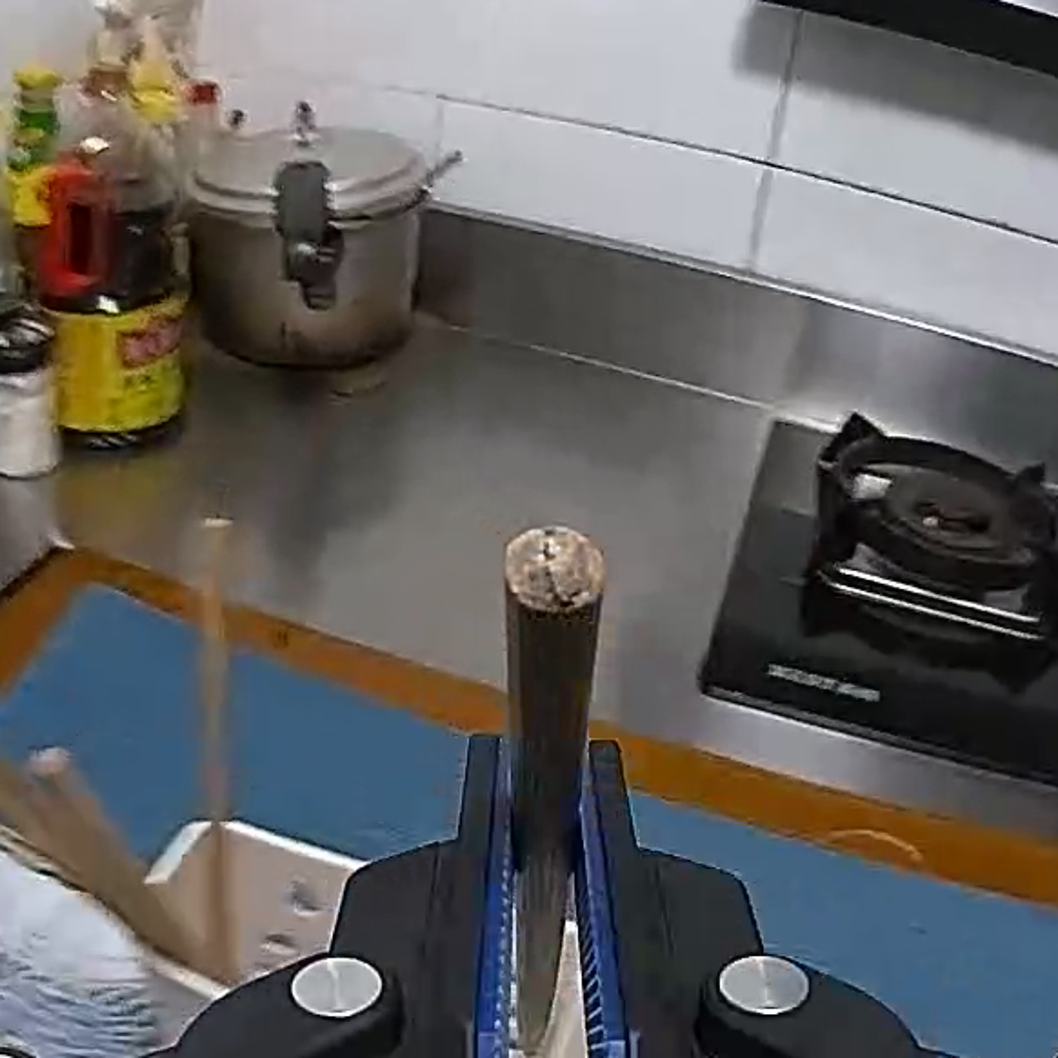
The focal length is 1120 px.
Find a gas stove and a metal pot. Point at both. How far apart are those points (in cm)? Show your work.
Gas stove: at (929, 597), depth ≈ 77.7 cm
Metal pot: at (304, 226), depth ≈ 82.3 cm
Difference in the image plane ≈ 53.8 cm
Depth difference = 82.3 − 77.7 = 4.6 cm
Straight-line distance = √(difference in the image plane² + depth difference²) = √(53.8² + 4.6²) = 54.0 cm
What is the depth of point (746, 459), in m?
0.966
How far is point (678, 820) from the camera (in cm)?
53.2
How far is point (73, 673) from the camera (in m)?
0.575
